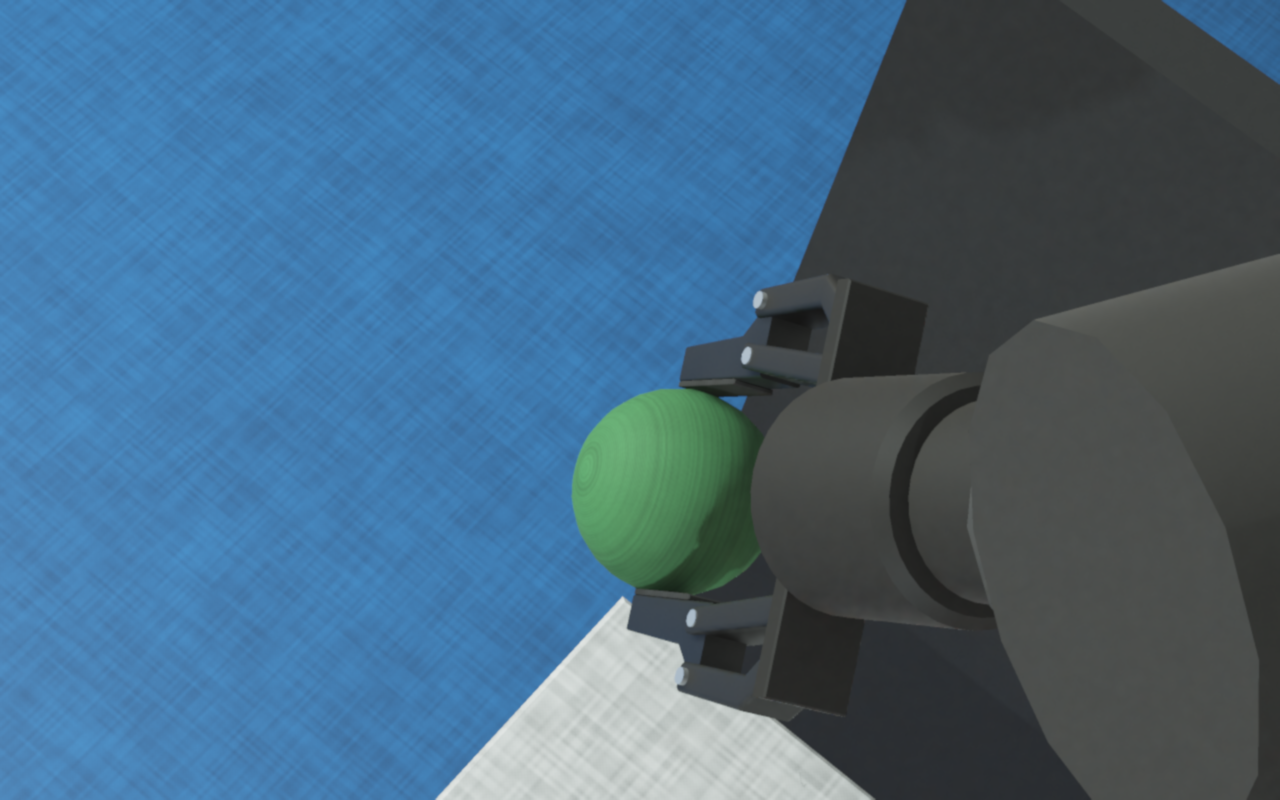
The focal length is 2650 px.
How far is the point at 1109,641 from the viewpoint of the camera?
0.474 m

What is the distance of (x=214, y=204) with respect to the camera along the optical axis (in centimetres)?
174.2

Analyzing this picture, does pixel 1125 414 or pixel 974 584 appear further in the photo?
pixel 974 584

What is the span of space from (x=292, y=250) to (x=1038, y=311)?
1017 mm

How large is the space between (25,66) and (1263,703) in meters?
1.460

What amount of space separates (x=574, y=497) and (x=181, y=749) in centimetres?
89.6

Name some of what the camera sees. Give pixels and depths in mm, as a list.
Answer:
- ball (669,491): 697 mm

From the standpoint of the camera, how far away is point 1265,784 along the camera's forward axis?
44.0cm

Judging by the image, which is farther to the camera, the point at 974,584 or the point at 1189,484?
the point at 974,584

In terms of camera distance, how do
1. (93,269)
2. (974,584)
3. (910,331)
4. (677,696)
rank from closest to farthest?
(974,584) → (910,331) → (677,696) → (93,269)

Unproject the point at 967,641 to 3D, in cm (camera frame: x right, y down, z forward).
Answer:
(11.5, 8.5, 93.6)

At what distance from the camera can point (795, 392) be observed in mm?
899

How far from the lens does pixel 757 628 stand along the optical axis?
0.654 metres

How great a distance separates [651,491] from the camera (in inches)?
27.46

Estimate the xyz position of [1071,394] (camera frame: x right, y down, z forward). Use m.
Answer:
(0.075, -0.001, 0.464)

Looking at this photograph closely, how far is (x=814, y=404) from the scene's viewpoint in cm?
62.4

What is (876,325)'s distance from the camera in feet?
2.132

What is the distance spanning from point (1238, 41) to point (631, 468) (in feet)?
4.438
